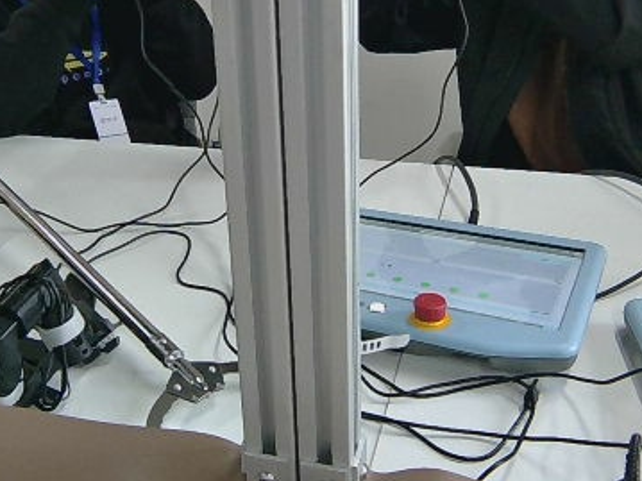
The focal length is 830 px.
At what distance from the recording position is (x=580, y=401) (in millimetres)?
723

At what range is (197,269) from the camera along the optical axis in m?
0.929

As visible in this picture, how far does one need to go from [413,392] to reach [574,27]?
70.4cm

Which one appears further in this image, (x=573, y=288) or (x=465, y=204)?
(x=465, y=204)

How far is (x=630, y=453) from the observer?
22.55 inches

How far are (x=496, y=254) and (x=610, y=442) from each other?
0.249 metres

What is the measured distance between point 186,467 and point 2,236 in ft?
1.992

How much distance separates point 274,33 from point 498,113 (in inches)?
42.57

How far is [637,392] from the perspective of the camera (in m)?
0.731

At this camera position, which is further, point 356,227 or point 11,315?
point 11,315

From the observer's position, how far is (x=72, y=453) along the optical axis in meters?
0.518

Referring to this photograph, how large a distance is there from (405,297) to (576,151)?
667mm

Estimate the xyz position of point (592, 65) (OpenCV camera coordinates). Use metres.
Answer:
(0.413, -0.267, 1.259)

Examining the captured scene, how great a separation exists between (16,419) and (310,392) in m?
0.217

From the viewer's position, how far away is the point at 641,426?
69.5cm

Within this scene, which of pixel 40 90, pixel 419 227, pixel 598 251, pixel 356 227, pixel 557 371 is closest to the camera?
pixel 356 227

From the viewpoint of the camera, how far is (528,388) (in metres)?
0.720

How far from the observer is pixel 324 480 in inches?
18.72

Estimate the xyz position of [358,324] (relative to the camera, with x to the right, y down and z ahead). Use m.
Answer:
(0.020, 0.045, 0.449)

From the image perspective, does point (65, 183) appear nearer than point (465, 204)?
No

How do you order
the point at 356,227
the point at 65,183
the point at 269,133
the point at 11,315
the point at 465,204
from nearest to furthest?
the point at 269,133 → the point at 356,227 → the point at 11,315 → the point at 465,204 → the point at 65,183

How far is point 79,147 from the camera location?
49.54 inches

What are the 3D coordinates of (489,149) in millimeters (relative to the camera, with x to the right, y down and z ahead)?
(290, -158, 1432)
